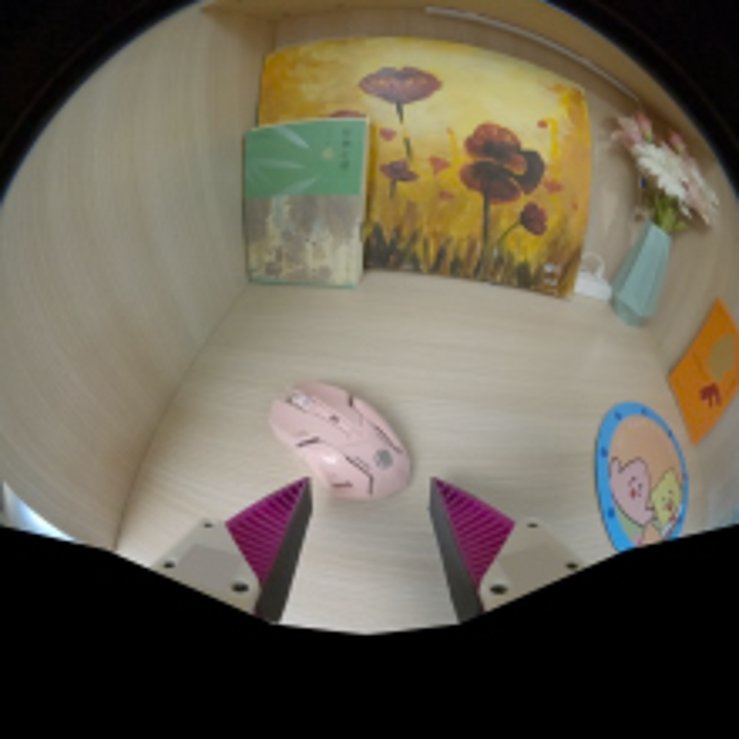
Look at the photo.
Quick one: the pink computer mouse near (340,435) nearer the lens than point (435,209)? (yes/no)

yes

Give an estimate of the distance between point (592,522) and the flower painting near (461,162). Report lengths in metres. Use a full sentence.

The 3D distance between point (592,522) and the flower painting near (461,162) comes to 0.433 m.

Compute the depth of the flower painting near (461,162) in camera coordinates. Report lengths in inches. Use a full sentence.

In this image, the depth of the flower painting near (461,162) is roughly 11.8 in.

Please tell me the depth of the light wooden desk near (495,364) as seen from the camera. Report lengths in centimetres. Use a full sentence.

The light wooden desk near (495,364) appears at a camera distance of 29.7 cm.

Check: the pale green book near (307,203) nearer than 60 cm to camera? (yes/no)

yes

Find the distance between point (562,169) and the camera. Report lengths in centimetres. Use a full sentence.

The depth of point (562,169) is 26.4 cm.

